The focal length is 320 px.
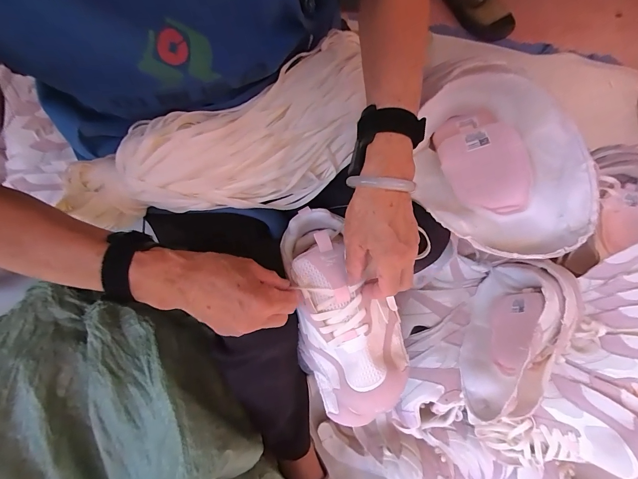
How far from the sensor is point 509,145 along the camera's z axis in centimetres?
35.9

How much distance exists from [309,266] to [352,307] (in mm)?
65

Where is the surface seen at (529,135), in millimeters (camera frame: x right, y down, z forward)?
(228, -112, 346)

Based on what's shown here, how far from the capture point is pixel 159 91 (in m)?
0.297

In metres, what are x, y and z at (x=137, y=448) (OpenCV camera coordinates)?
(-0.260, 0.299, 0.457)

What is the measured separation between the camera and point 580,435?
436 mm

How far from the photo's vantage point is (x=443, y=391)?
488mm

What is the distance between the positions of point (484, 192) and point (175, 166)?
327mm

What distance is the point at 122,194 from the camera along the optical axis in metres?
0.330

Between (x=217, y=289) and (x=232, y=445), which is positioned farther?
(x=232, y=445)

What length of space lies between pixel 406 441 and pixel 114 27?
707 millimetres

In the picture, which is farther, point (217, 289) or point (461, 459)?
point (461, 459)

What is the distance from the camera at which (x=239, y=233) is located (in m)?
0.423

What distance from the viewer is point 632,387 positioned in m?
0.432

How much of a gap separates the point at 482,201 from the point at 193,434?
448 mm

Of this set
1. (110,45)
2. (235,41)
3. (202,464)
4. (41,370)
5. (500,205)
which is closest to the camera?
(110,45)

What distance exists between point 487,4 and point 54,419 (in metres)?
1.259

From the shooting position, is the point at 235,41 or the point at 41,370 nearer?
the point at 235,41

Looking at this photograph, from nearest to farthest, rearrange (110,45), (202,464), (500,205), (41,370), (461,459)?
(110,45), (500,205), (202,464), (41,370), (461,459)

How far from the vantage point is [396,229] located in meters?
0.294

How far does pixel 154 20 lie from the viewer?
239 millimetres

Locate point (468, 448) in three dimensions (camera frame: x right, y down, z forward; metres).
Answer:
(0.269, 0.373, 0.573)
